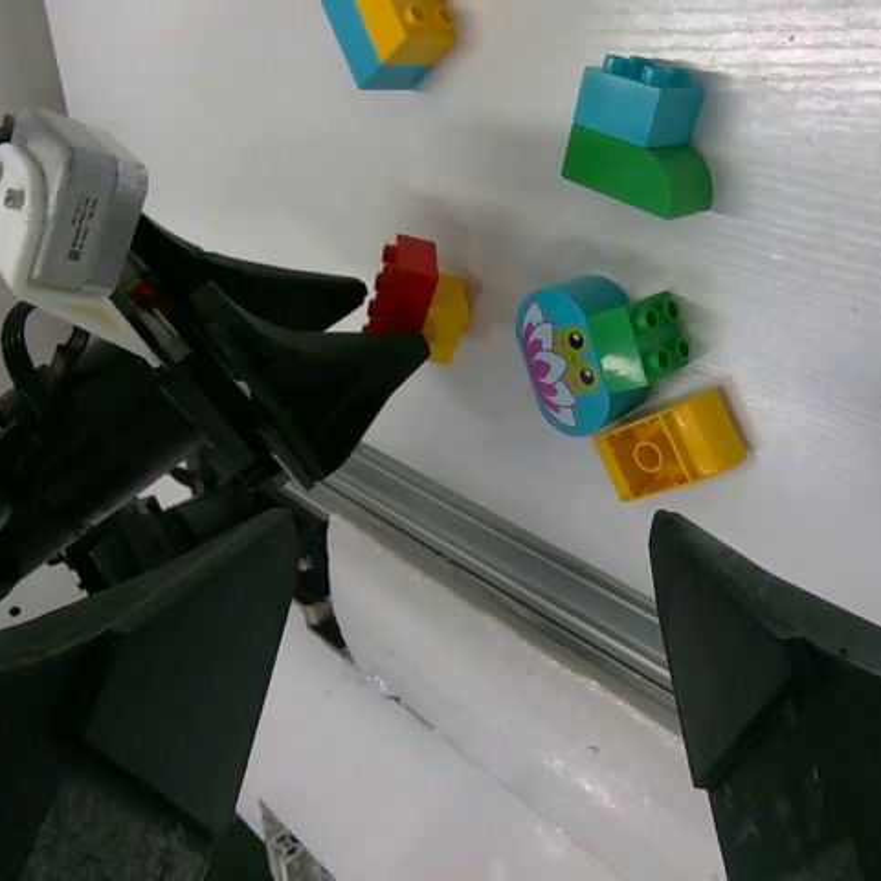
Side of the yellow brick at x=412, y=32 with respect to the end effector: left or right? left
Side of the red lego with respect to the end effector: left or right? left
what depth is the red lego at approximately 33.0 cm
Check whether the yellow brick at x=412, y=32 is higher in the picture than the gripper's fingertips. yes
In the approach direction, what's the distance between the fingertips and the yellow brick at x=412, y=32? approximately 23.5 cm
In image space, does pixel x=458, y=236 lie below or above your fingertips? above
